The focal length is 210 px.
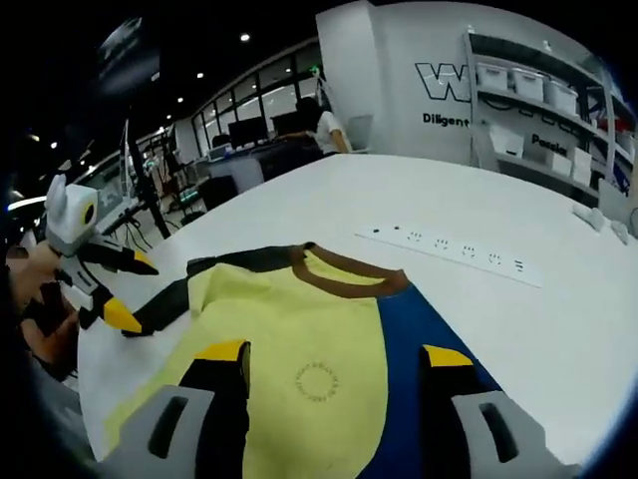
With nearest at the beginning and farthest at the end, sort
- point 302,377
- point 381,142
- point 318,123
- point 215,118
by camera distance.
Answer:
point 302,377 → point 318,123 → point 381,142 → point 215,118

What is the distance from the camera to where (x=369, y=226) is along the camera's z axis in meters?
0.338

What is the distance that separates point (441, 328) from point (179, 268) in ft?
1.334

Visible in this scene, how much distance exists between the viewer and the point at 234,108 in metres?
3.692

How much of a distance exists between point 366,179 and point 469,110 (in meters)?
2.060

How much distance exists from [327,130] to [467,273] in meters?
1.832

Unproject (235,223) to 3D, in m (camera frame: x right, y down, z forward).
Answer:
(-0.209, -0.060, 0.428)

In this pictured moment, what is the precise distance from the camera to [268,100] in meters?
3.163

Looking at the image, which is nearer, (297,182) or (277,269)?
(277,269)

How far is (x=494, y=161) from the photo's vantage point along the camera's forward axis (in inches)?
37.76

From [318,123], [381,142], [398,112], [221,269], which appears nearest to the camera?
[221,269]

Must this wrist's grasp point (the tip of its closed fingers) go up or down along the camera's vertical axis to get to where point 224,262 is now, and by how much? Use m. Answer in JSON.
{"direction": "up", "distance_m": 0.039}

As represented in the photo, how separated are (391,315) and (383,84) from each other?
2411mm

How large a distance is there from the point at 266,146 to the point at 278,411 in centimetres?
233.1

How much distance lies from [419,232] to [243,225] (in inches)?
13.23

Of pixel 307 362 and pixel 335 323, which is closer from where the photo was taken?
pixel 307 362

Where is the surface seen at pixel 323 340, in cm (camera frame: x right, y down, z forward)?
(-0.6, 8.1, 17.6)

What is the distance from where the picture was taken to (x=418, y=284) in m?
0.220

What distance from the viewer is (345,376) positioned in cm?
14.4

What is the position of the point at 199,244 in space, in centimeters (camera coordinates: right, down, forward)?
(-26.9, -1.1, 37.3)

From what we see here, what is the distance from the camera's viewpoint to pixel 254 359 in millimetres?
164

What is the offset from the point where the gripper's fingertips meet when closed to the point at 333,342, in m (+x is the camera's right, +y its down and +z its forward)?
(-0.009, 0.026, 0.045)

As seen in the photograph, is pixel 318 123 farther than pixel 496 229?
Yes

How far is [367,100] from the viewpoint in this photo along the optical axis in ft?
5.906

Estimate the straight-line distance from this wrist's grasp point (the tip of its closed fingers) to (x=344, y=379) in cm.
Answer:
4.8

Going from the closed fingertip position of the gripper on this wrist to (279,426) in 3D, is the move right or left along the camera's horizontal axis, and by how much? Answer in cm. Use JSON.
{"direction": "left", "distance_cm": 4.9}

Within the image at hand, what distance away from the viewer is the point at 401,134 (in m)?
2.080
